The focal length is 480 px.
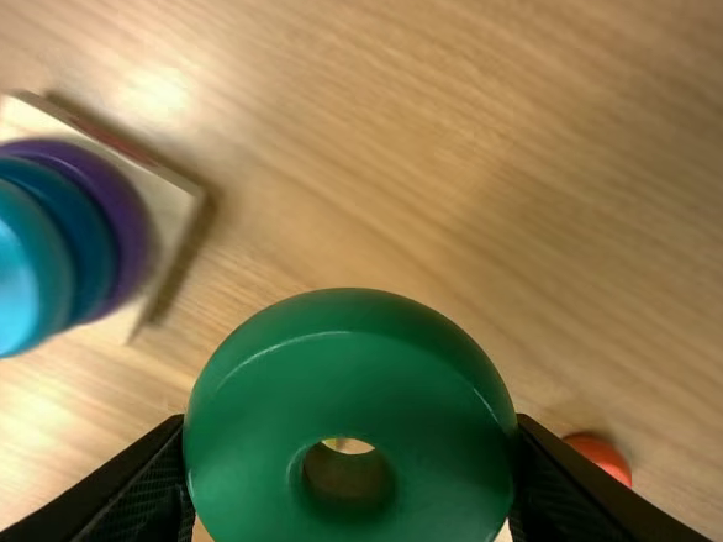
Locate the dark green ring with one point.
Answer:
(349, 388)

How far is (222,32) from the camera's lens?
7.50 inches

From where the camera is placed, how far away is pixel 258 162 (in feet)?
0.68

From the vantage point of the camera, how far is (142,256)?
19.3cm

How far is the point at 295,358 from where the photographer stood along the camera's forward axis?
7.8cm

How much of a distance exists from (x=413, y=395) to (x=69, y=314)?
13.6 cm

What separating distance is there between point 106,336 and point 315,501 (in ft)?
0.56

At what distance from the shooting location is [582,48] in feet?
0.62

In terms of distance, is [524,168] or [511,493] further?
[524,168]

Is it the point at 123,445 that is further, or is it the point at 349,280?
the point at 123,445

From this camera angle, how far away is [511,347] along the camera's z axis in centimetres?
23.4

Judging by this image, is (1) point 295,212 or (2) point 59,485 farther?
(2) point 59,485

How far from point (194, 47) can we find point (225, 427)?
169mm

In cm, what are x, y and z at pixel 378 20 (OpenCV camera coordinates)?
(0.7, -9.9, 18.7)

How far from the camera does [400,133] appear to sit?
202mm

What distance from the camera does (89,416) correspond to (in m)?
0.26

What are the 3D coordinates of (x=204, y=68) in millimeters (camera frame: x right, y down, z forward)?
(-65, -84, 195)

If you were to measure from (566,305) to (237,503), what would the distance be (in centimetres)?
18.5
